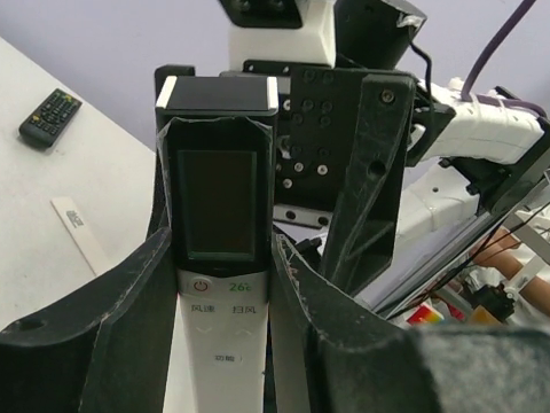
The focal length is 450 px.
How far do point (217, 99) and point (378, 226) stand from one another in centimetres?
15.3

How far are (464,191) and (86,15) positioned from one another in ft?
2.173

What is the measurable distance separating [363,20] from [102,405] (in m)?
0.261

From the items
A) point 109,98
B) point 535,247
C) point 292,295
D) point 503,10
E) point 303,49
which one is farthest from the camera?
point 535,247

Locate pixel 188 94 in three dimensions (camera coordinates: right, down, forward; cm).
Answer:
(-2.1, -2.7, 10.6)

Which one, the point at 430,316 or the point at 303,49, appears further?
the point at 430,316

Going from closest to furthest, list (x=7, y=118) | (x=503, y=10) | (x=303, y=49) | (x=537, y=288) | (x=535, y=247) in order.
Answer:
(x=303, y=49) → (x=7, y=118) → (x=503, y=10) → (x=535, y=247) → (x=537, y=288)

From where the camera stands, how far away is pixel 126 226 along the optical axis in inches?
23.35

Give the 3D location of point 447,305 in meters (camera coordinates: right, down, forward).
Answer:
(0.529, 0.305, 1.445)

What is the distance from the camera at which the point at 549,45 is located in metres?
0.739

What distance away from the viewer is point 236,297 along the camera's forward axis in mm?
137

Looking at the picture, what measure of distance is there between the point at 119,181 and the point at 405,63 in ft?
1.631

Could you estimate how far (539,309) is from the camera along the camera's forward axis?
4.905 ft

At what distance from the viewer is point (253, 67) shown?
24.3cm

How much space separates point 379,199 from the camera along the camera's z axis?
0.766 feet

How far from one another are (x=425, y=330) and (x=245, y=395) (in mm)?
147

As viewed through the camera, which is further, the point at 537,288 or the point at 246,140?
the point at 537,288

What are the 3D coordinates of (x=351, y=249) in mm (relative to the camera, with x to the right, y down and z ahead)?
(36, 20, 219)

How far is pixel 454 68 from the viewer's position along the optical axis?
75.9cm

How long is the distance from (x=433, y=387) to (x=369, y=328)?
0.137 ft

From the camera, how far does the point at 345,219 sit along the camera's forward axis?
0.684 feet

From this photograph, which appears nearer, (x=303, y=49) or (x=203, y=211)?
(x=203, y=211)

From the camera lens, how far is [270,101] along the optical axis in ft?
0.346
